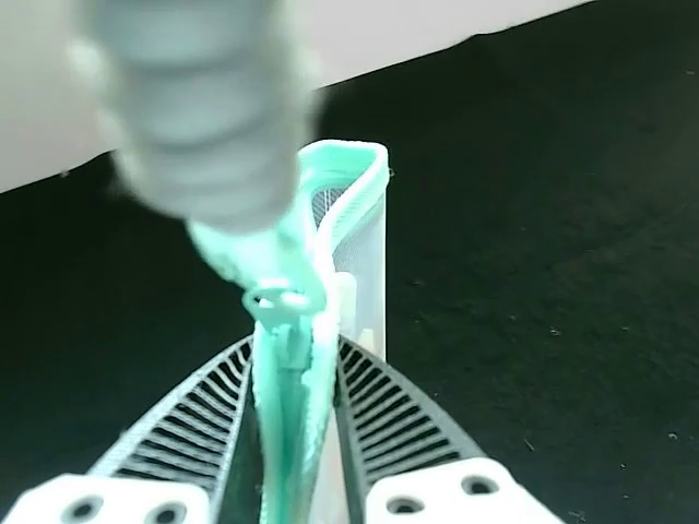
In the actual world, the surface at (684, 347) is how far from the surface at (697, 282)?
approximately 0.044 metres
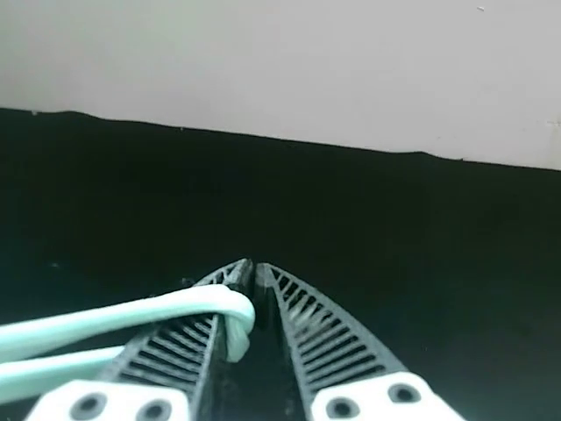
In the actual world, the surface at (413, 261) is how far from the surface at (138, 169)?
approximately 0.300 metres
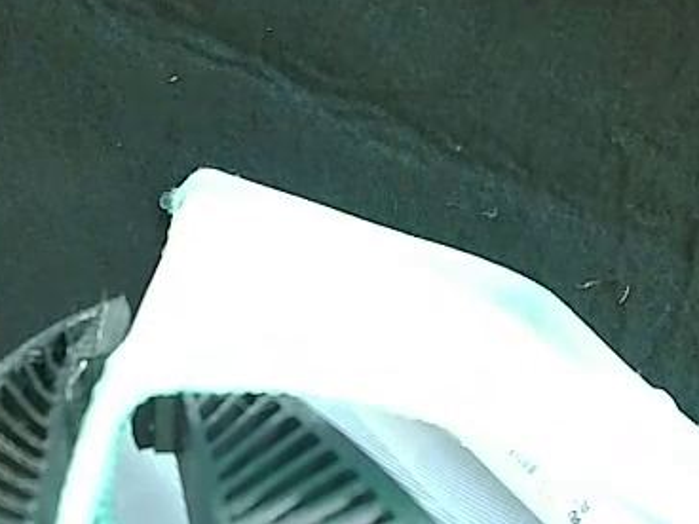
In the actual world, the surface at (622, 181) is how far from the surface at (679, 126)?
approximately 0.022 metres
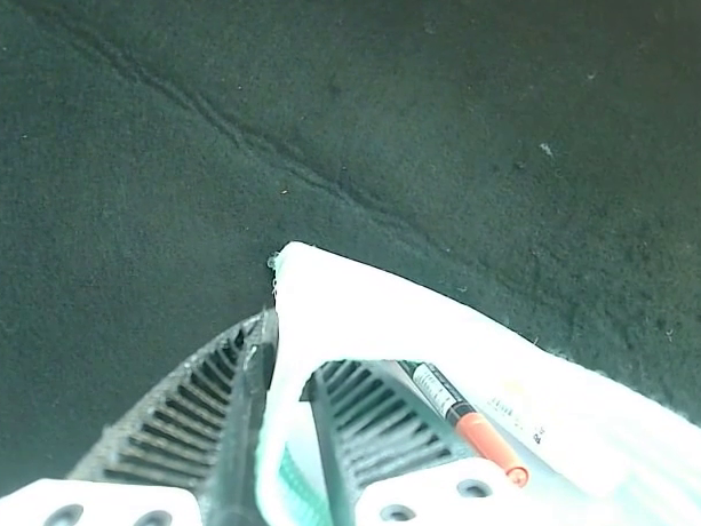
In the actual world, the surface at (590, 159) is how far from the surface at (190, 54)?
approximately 0.213 metres
